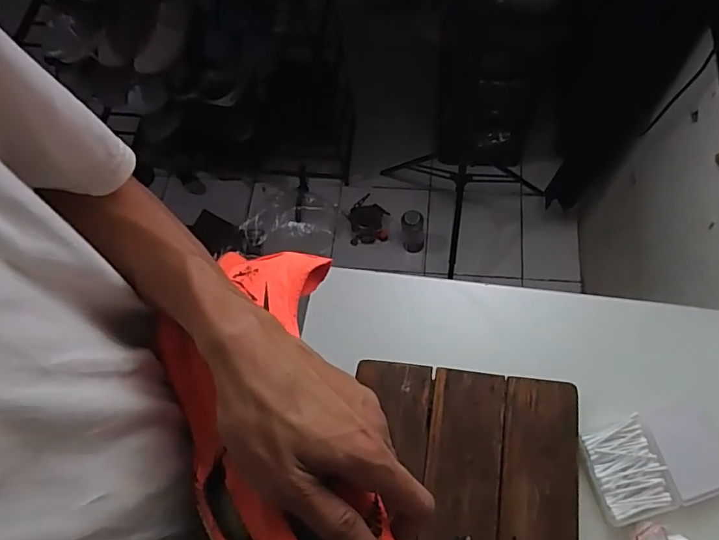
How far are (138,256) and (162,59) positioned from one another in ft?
3.435

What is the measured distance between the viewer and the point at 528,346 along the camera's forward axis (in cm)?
70.2

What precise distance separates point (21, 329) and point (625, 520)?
62.7cm

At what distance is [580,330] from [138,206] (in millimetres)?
595

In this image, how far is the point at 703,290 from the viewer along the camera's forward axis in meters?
0.756

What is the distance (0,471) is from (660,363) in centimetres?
72.6

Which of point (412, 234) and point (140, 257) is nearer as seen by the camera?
point (140, 257)

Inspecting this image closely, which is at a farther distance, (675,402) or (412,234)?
(412,234)

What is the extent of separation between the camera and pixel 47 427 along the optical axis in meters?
0.221

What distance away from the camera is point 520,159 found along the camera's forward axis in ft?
5.136

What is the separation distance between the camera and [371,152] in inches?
65.14

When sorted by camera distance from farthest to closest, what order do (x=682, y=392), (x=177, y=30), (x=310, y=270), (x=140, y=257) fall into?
(x=177, y=30) > (x=682, y=392) > (x=310, y=270) > (x=140, y=257)

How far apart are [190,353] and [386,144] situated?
139.1cm

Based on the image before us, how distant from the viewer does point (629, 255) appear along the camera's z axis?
42.87 inches

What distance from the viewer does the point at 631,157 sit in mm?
1147

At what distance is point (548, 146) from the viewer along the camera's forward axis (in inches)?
57.41

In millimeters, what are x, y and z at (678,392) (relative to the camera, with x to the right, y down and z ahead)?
(444, 170, 649)

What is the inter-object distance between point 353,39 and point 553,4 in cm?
51.2

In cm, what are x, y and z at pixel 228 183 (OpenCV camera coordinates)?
(-45.1, -30.1, 175.4)

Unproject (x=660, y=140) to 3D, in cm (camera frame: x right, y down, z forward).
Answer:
(66.3, -28.6, 103.1)

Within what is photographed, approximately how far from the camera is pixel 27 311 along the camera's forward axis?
9.12 inches

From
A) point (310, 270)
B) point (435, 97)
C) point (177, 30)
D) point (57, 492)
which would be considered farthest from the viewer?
point (435, 97)
